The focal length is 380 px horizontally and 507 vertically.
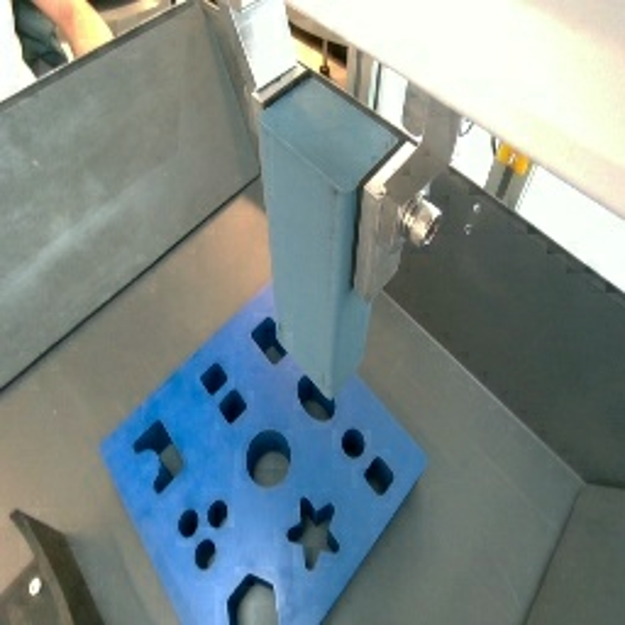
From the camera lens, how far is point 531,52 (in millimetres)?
67

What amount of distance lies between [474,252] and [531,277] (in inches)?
2.21

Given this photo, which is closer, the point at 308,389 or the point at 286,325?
the point at 286,325

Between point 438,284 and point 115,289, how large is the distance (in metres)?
0.415

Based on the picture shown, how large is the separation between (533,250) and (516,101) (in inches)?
13.02

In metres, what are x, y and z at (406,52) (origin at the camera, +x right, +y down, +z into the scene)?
(0.022, -0.043, 0.083)

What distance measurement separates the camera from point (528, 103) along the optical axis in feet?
0.230

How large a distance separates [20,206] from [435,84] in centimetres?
53.3

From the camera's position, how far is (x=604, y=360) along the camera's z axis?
339 mm

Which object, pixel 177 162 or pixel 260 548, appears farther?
pixel 177 162

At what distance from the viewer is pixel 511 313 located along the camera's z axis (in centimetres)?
38.9

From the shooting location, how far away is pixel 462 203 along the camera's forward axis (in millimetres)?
390

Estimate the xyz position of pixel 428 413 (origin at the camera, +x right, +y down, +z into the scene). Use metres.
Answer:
(0.139, 0.086, 0.430)

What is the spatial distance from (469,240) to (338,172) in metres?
0.333

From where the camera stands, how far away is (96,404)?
0.442 metres

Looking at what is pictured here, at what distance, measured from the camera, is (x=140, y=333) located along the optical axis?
48.4cm

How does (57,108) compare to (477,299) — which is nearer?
(477,299)

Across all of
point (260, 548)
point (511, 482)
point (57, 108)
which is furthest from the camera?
point (57, 108)

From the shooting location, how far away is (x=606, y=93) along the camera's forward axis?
0.203 ft

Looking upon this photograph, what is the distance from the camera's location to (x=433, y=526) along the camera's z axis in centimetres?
37.8

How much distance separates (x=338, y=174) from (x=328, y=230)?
15 mm

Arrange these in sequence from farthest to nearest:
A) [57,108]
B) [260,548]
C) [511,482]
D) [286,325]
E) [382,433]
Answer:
[57,108] > [511,482] > [382,433] > [260,548] > [286,325]

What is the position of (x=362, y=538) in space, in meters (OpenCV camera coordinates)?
(0.050, 0.147, 0.329)
